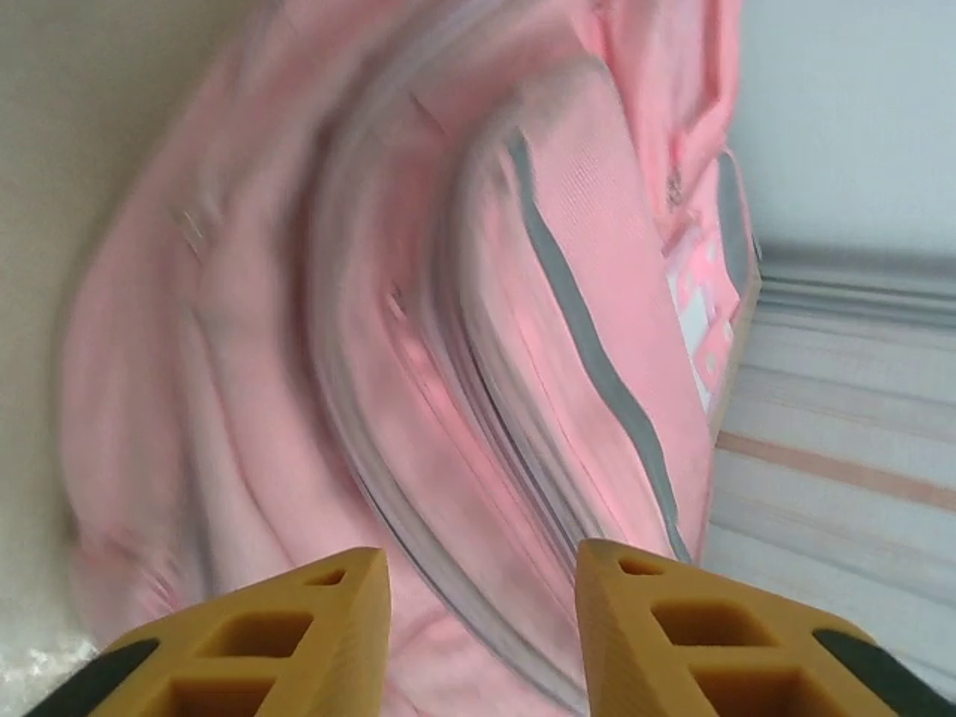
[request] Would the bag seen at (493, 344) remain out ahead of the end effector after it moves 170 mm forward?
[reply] Nope
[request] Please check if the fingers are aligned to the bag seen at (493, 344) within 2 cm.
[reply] Yep
